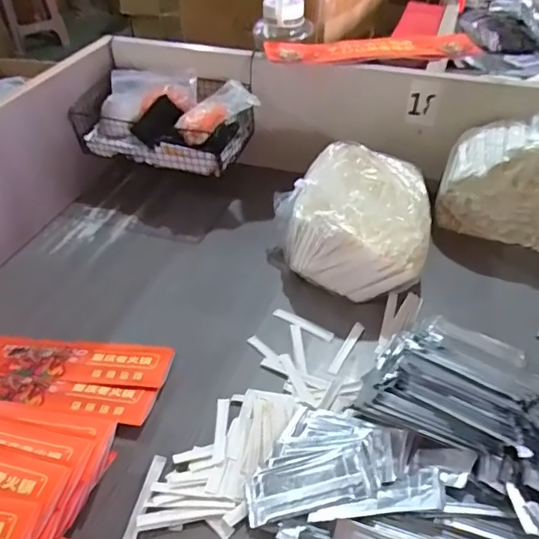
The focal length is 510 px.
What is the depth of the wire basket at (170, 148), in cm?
87.3
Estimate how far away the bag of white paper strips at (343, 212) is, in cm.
75.6
